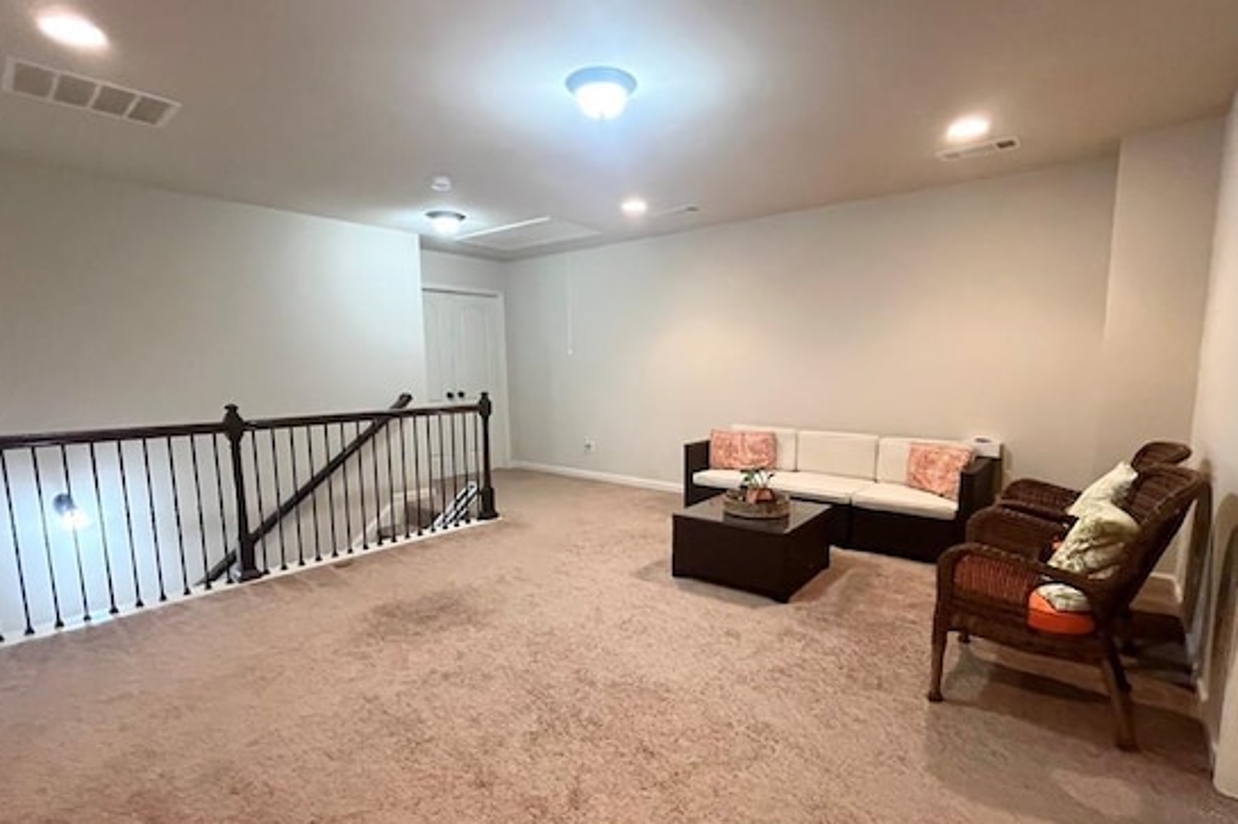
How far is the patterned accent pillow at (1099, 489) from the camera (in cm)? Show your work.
Edge pixels: (1072, 516), (1135, 470)
True size: about 32.9 cm
Size in pixels = sqrt((1135 - 1072)^2 + (516 - 470)^2) = 78 px
Focal length: about 610 px
Depth = focal length * true size / size in pixels = 610 * 32.9 / 78 = 257.3 cm
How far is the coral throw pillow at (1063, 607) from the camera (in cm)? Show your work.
Edge pixels: (1026, 621), (1094, 621)
True size: about 24.1 cm
Size in pixels = 1094 - 1026 = 68 px
Depth = focal length * true size / size in pixels = 610 * 24.1 / 68 = 216.2 cm
